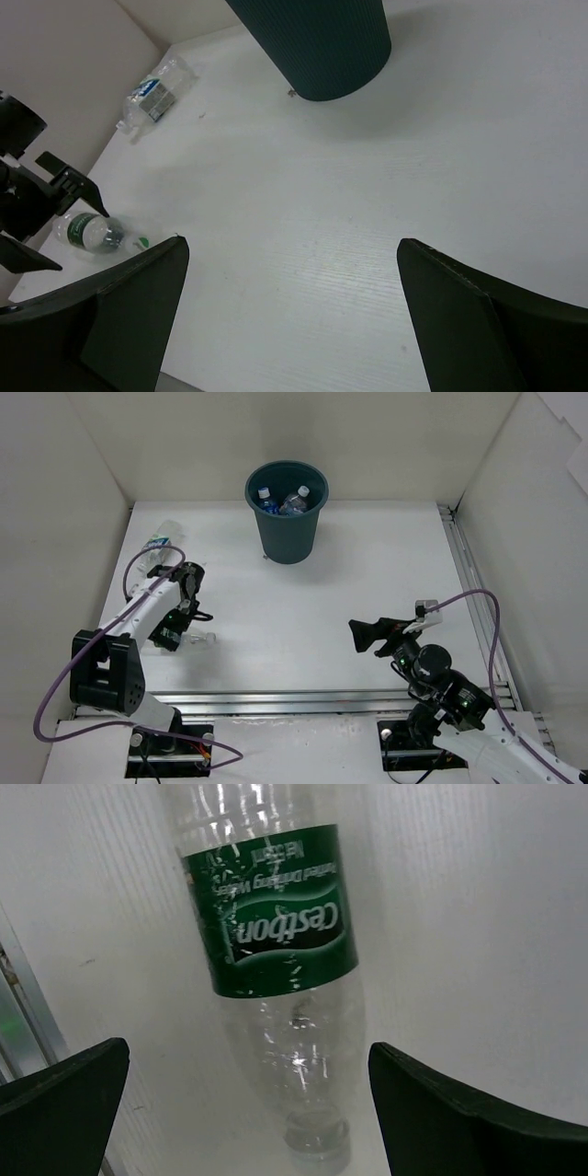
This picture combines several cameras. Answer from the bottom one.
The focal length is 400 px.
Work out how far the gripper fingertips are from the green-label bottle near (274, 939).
4.2 cm from the fingertips.
